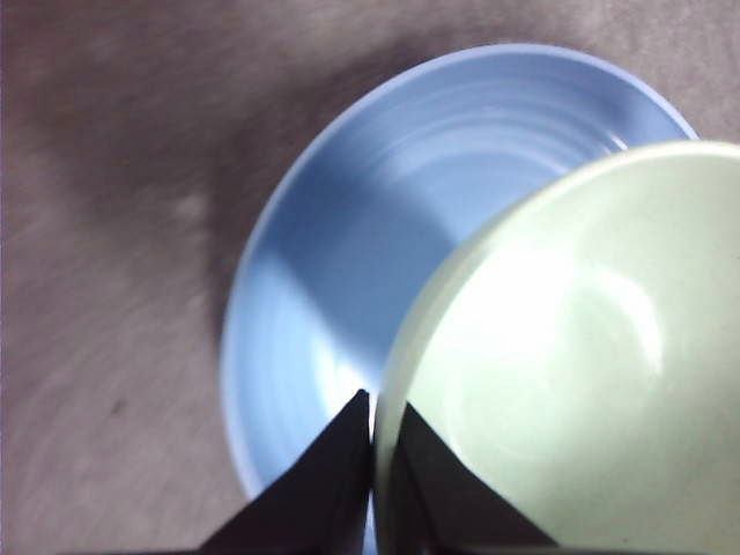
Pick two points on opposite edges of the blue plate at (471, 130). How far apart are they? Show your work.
Actual size ~ 15.8 cm
Edges: (222, 366), (599, 59)
Size in the image = sqrt((599 - 222)**2 + (366 - 59)**2) = 486 px
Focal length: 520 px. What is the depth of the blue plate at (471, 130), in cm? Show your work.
Depth = focal length * actual size / size in the image = 520 * 15.8 / 486 = 16.9 cm
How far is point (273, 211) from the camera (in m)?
0.156
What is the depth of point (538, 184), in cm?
19.9
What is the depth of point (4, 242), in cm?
15.9
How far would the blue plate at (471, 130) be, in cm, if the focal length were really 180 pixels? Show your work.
Depth = focal length * actual size / size in the image = 180 * 15.8 / 486 = 5.9 cm
